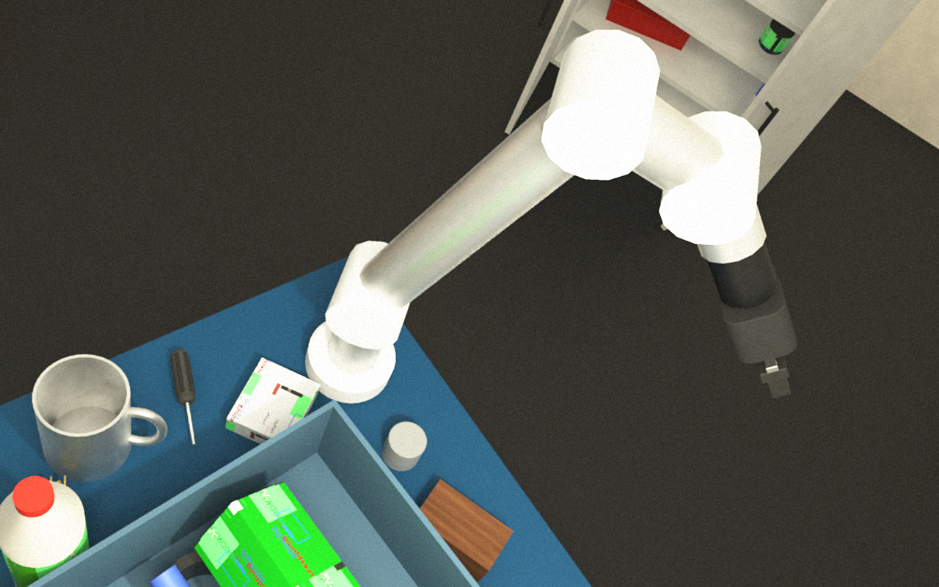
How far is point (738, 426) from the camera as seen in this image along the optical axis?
7.209 feet

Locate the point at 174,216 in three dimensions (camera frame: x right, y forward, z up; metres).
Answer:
(-0.639, 2.085, 0.166)

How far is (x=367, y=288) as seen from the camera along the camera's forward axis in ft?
3.149

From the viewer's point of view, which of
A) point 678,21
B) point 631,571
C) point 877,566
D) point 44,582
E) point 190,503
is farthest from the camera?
point 678,21

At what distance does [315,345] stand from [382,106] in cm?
143.4

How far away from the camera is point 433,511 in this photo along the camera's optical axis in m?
1.019

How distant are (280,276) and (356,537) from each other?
1.133m

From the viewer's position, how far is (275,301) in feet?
3.778

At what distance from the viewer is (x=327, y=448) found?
3.381 feet

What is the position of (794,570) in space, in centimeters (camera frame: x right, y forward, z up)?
(69.0, 203.7, -58.7)

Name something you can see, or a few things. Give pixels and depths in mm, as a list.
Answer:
- box (271,402): 1051 mm
- mug (86,409): 1015 mm

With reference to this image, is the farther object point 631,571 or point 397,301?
point 631,571

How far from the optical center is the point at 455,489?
3.409 ft

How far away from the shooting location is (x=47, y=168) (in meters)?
2.062

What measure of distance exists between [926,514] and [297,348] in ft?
5.626

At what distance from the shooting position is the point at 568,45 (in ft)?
8.944

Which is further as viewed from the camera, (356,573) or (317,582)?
(356,573)

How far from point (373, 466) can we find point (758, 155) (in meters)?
0.468
